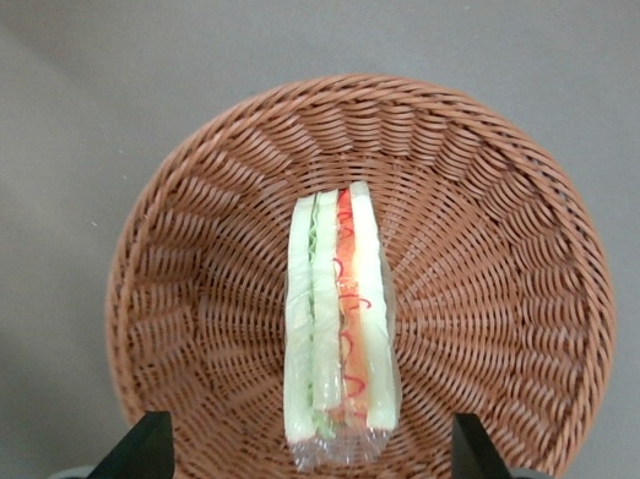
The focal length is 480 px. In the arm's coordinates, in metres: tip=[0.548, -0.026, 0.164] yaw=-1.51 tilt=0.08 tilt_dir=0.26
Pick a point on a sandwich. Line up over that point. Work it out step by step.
Sandwich: at (337, 324)
Spot straight below the gripper: (324, 381)
Error right in the picture ≈ 0.005 m
Error up in the picture ≈ 0.022 m
Picture right, in the arm's axes = (cos(yaw), sin(yaw)) = (cos(-1.51), sin(-1.51)) = (0.061, -0.998)
Picture up, in the arm's axes = (-sin(yaw), cos(yaw)) = (0.998, 0.061)
Move = error right × picture right + error up × picture up = 0.005 × (0.061, -0.998) + 0.022 × (0.998, 0.061) = (0.022, -0.004) m
New position = tip + move = (0.548, -0.026) + (0.022, -0.004) = (0.570, -0.030) m
Distance to move = √(0.022² + (-0.004)²) = 0.022 m
Lined up before moving (within 0.02 m)? 0.022 ≥ 0.02, so no
